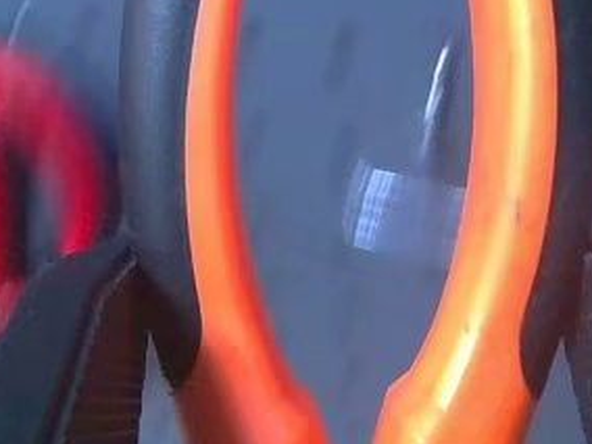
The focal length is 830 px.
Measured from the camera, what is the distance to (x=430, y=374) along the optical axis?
0.282 feet

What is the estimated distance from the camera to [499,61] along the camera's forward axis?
0.081 meters

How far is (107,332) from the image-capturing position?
3.05 inches

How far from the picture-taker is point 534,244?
0.270 ft

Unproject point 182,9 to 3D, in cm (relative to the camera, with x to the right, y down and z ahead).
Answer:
(-1.1, -2.1, 8.1)

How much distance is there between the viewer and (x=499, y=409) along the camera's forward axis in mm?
84

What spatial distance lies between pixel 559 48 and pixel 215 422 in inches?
1.99

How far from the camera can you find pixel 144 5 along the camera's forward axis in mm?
82

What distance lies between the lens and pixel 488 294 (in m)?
0.083

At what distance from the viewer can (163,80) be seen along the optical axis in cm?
8.2

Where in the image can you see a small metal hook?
[411, 182]

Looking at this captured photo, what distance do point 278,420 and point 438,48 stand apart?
0.100 meters

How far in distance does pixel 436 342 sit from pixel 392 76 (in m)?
0.094

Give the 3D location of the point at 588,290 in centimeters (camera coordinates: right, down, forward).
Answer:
(3.1, 0.7, 9.0)

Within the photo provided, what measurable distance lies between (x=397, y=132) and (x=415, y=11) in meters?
0.026
